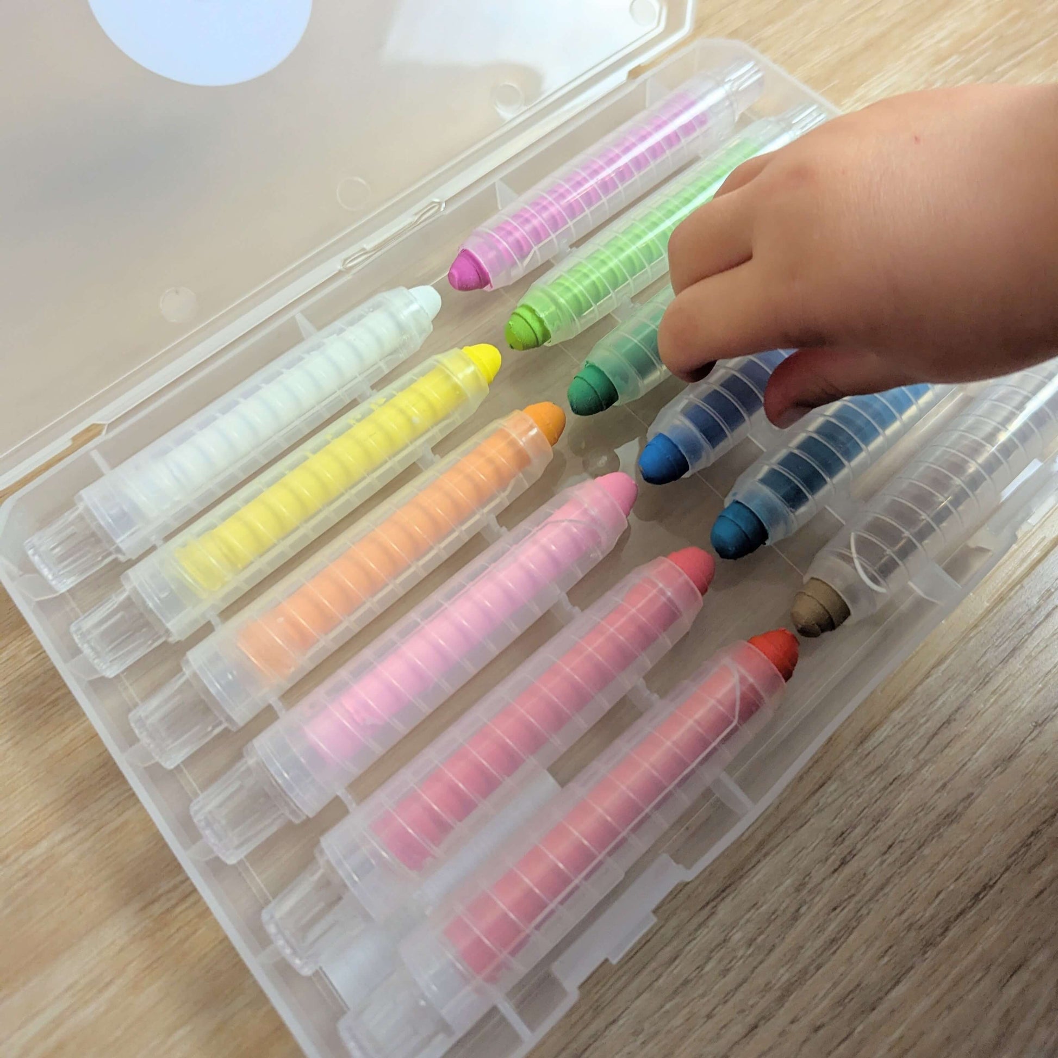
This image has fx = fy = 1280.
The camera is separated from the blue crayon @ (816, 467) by 0.266 metres.
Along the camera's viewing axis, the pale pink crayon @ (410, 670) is 0.256 metres out.
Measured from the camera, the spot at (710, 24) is 0.326 metres away.
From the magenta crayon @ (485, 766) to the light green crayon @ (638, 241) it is 0.122 metres.
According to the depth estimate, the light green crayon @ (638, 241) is 0.287 metres from the camera.
